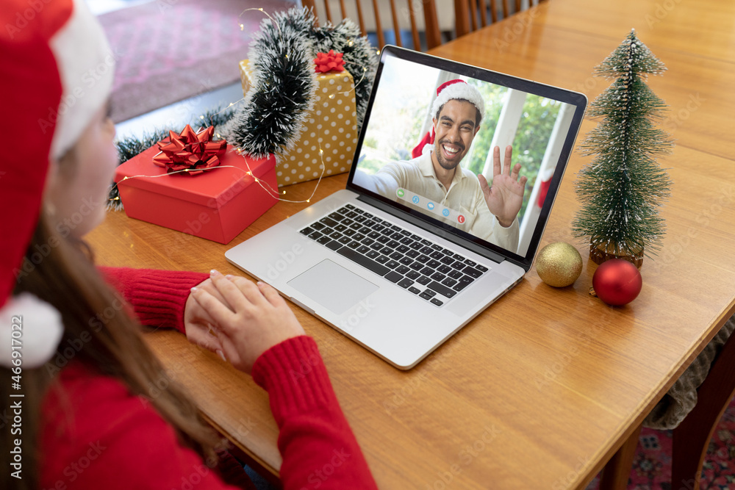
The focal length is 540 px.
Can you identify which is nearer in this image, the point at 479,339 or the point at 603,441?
the point at 603,441

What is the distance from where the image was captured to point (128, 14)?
13.3 feet

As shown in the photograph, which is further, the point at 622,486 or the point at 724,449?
the point at 724,449

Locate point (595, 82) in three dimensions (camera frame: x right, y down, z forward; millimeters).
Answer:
(530, -378, 1255)

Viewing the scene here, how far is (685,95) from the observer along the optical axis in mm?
1216

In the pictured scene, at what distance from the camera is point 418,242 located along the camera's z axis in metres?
0.83

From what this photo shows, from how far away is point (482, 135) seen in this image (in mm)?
791

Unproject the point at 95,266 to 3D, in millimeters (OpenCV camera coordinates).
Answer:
(-275, 22, 546)

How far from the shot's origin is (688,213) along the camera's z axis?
2.89ft

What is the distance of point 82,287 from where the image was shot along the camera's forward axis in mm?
484

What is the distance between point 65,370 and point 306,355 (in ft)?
0.79

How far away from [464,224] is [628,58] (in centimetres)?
31

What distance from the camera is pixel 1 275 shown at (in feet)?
1.30

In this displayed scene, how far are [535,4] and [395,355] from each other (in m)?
1.78

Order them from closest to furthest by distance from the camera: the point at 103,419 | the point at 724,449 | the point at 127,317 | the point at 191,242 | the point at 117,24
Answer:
the point at 103,419 < the point at 127,317 < the point at 191,242 < the point at 724,449 < the point at 117,24

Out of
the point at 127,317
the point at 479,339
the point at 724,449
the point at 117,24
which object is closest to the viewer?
the point at 127,317

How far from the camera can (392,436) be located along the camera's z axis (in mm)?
577

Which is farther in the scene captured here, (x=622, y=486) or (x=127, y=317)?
(x=622, y=486)

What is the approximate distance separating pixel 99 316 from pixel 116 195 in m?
0.47

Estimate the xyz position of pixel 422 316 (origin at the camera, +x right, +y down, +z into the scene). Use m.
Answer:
(0.07, 0.09, 0.70)

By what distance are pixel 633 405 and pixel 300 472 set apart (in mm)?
369

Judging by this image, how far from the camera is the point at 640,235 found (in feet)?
2.47

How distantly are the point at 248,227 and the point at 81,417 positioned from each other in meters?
0.47
